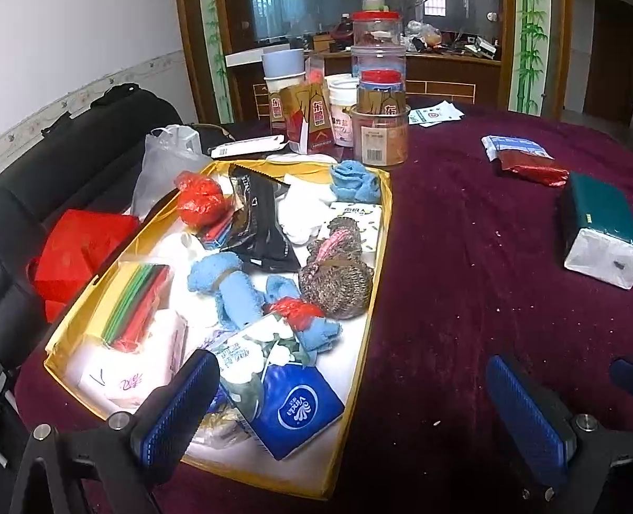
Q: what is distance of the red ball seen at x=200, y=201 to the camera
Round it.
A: 30 cm
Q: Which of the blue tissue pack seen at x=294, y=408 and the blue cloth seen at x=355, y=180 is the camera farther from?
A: the blue cloth
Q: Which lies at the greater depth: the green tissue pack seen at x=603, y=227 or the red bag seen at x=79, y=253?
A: the red bag
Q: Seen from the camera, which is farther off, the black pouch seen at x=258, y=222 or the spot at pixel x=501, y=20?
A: the spot at pixel x=501, y=20
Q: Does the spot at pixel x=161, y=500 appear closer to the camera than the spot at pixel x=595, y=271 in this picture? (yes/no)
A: yes
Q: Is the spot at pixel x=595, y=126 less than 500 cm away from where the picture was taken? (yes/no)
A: yes
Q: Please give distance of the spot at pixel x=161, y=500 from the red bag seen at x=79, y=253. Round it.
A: 70 cm
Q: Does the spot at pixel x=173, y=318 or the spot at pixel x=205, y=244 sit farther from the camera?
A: the spot at pixel x=205, y=244
